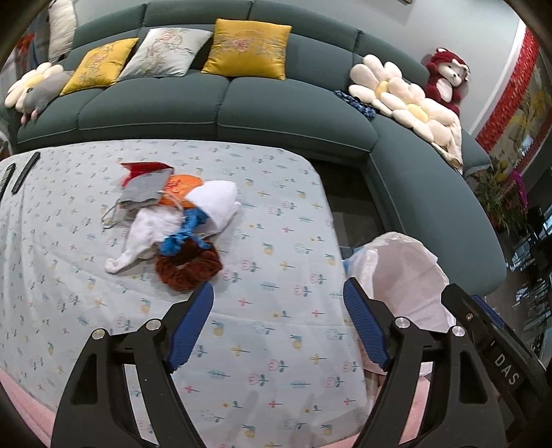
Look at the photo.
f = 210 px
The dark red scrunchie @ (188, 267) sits 234 millimetres from the camera.
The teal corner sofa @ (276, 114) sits 748 millimetres from the camera.
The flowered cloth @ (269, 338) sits 233 millimetres from the camera.
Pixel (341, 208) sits 1056 millimetres from the camera.
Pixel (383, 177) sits 765 millimetres from the camera.
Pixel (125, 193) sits 256 millimetres from the camera.
